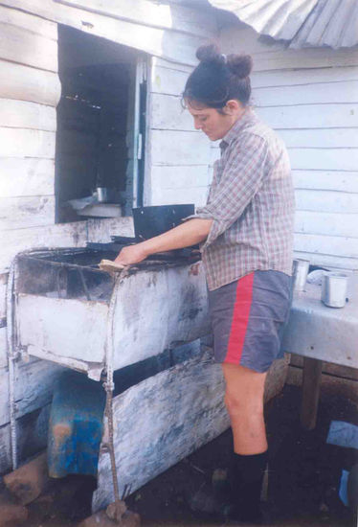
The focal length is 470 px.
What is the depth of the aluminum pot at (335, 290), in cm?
275.8
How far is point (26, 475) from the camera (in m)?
2.734
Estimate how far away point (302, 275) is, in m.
3.148
